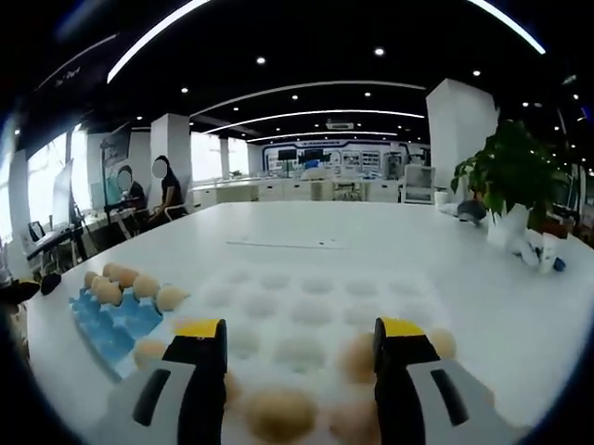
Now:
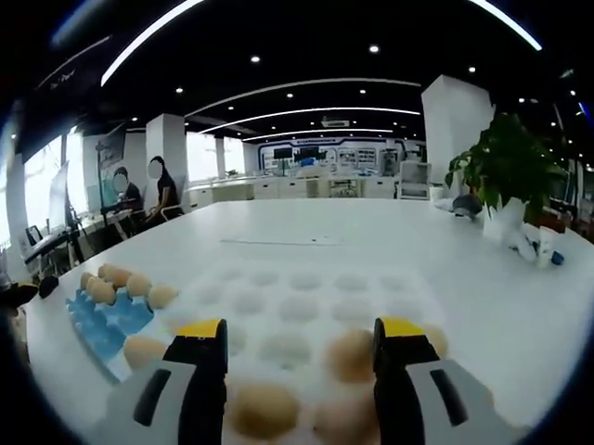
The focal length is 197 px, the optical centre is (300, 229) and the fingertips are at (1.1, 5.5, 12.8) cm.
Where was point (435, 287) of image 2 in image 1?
[441, 291]
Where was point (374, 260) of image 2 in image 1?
[381, 265]
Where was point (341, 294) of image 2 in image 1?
[351, 298]
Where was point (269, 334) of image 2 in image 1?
[282, 338]
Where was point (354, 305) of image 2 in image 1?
[364, 309]
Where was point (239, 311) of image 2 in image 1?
[251, 314]
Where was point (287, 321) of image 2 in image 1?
[299, 325]
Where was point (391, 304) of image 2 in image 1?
[402, 309]
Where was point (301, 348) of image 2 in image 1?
[313, 351]
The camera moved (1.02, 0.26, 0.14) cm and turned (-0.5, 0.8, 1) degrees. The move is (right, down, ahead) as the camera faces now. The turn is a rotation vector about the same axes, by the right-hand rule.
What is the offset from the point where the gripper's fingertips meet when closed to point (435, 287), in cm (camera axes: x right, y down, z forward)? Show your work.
In image 1: (441, 291)
Lens distortion: too large to triangulate
Estimated depth ≈ 23.3 cm
Right of the camera ≈ 20.2 cm
Down from the camera ≈ 8.7 cm
From the fingertips = (right, down, depth) - fingertips = (20.2, 8.7, 23.3) - (1.1, 5.5, 12.8) = (19.1, 3.2, 10.5) cm
If I closed now, would that point be between the fingertips? no
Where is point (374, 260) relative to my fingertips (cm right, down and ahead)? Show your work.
In image 1: (381, 265)
Lens distortion: small
With the camera's turn undone = (381, 265) rotated by (0.5, -0.8, -1) degrees = (378, 262)
Shift in x = 378 - 374 = 4 px, too small to triangulate
Estimated depth ≈ 33.6 cm
Right of the camera ≈ 13.5 cm
Down from the camera ≈ 5.6 cm
From the fingertips = (right, down, depth) - fingertips = (13.5, 5.6, 33.6) - (1.1, 5.5, 12.8) = (12.4, 0.1, 20.8) cm
If I closed now, would that point be between the fingertips? no
